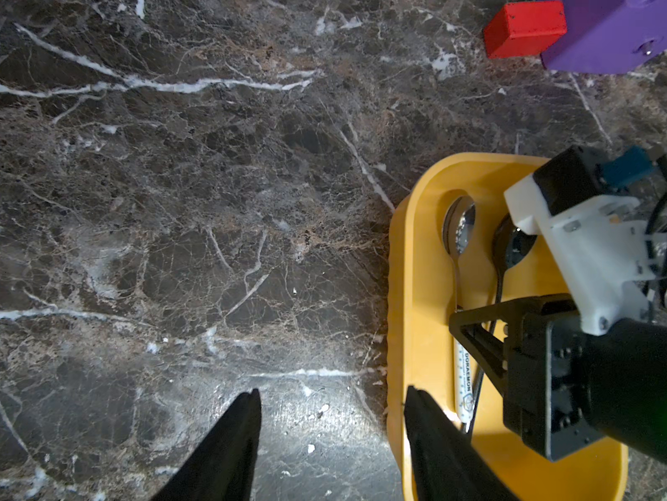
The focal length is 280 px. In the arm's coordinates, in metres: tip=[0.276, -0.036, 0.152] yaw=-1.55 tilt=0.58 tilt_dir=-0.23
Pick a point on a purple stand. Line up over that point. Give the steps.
Purple stand: pixel (628, 34)
Spot straight below the gripper: (303, 324)
Error right in the picture: about 0.278 m
Error up in the picture: about 0.229 m
Picture right, in the arm's axes = (cos(yaw), sin(yaw)) = (cos(-1.55), sin(-1.55)) = (0.021, -1.000)
Picture up, in the arm's axes = (-sin(yaw), cos(yaw)) = (1.000, 0.021)
Move = error right * picture right + error up * picture up = 0.278 * (0.021, -1.000) + 0.229 * (1.000, 0.021) = (0.235, -0.273) m
New position = tip + move = (0.276, -0.036) + (0.235, -0.273) = (0.511, -0.309) m
Length of the move = sqrt(0.235^2 + (-0.273)^2) = 0.360 m
Lined up before the move (within 0.02 m)? 0.360 >= 0.02, so no
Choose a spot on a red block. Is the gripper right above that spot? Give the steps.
Red block: pixel (525, 28)
Spot straight below the gripper: (303, 324)
Error right in the picture: about 0.190 m
Error up in the picture: about 0.235 m
Picture right, in the arm's axes = (cos(yaw), sin(yaw)) = (cos(-1.55), sin(-1.55)) = (0.021, -1.000)
Picture up, in the arm's axes = (-sin(yaw), cos(yaw)) = (1.000, 0.021)
Move = error right * picture right + error up * picture up = 0.190 * (0.021, -1.000) + 0.235 * (1.000, 0.021) = (0.239, -0.185) m
New position = tip + move = (0.276, -0.036) + (0.239, -0.185) = (0.515, -0.221) m
Length of the move = sqrt(0.239^2 + (-0.185)^2) = 0.302 m
Lined up (within 0.02 m)? 0.302 >= 0.02, so no
